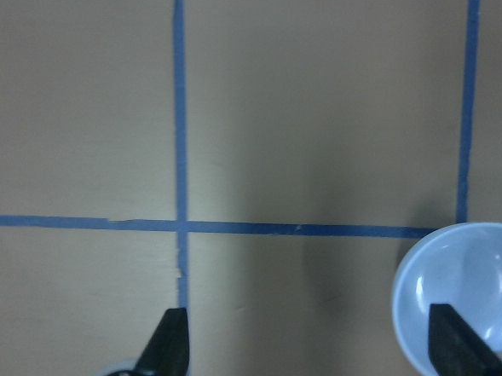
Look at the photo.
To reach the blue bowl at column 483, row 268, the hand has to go right.
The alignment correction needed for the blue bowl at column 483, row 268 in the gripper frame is 6.4in right and 1.7in down.
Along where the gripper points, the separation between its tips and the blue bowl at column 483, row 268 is 6.7in.
